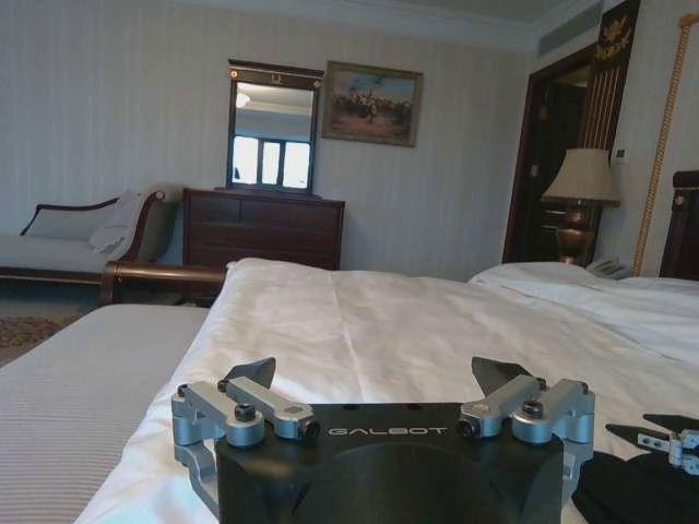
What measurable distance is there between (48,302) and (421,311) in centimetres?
289.3

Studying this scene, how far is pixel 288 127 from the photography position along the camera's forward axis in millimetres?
3463

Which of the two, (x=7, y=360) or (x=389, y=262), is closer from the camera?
(x=7, y=360)

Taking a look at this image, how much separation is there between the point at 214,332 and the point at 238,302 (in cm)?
24.2

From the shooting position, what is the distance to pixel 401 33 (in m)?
3.510

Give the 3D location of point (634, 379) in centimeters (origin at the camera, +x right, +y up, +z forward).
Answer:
(55.9, -22.1, 84.9)

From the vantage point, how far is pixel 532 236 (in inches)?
148.00

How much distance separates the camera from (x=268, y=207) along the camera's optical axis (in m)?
3.111

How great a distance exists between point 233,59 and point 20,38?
1529mm

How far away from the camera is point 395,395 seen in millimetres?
651

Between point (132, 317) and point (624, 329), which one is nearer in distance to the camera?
point (624, 329)

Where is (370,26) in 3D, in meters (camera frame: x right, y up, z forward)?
(0.152, 1.954, 3.468)

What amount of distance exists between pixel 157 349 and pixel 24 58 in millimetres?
3254

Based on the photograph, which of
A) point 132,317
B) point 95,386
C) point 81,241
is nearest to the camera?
point 95,386

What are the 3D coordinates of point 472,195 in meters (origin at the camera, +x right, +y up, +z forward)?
(1.067, 0.639, 3.822)

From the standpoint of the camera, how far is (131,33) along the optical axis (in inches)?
127.15

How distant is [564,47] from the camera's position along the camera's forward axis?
10.683ft

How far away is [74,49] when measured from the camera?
3194 mm

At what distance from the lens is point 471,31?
11.766ft

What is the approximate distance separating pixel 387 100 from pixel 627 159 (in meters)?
1.846

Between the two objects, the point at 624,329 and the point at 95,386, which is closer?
the point at 95,386

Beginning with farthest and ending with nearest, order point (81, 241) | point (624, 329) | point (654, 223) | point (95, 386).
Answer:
point (81, 241)
point (654, 223)
point (624, 329)
point (95, 386)

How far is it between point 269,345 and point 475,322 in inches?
22.23
